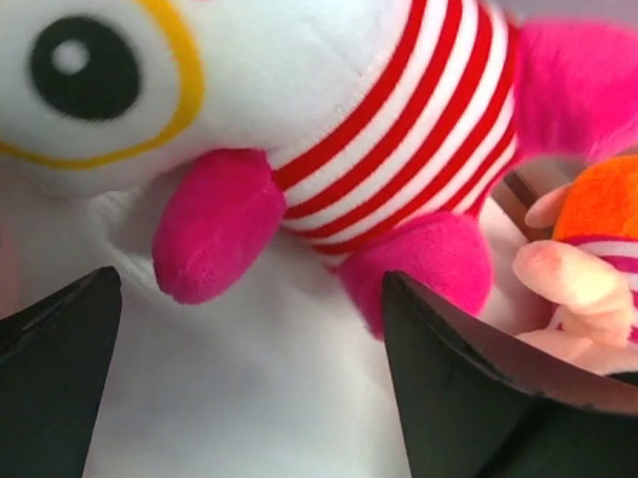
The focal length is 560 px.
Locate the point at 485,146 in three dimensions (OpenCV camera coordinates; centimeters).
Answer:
(4.2, -2.4, 14.6)

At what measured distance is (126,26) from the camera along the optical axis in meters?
0.089

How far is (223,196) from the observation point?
0.120 metres

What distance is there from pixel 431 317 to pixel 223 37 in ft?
0.212

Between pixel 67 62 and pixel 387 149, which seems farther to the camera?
pixel 387 149

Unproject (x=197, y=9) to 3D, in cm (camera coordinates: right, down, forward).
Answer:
(-2.0, -3.9, 9.1)

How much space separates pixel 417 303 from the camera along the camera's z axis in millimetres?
120

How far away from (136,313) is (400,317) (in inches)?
3.29

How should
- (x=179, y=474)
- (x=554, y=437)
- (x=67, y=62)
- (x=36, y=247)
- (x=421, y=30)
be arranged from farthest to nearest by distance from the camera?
(x=179, y=474), (x=36, y=247), (x=421, y=30), (x=67, y=62), (x=554, y=437)

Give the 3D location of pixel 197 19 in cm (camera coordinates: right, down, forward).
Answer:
(-2.1, -3.7, 9.2)

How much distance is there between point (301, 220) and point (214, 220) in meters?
0.032

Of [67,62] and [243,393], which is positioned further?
[243,393]

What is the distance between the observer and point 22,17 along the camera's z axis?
0.084 metres

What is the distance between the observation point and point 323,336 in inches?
7.96

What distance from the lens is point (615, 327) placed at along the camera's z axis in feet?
0.639

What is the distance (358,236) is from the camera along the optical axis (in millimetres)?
150

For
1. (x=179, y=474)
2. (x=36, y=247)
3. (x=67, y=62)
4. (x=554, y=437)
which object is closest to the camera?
(x=554, y=437)

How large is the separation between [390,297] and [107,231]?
85 mm

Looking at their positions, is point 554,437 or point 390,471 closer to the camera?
point 554,437

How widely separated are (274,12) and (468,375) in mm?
69

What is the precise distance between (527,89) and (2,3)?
0.390 feet

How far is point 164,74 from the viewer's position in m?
0.096

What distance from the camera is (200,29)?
0.306 feet
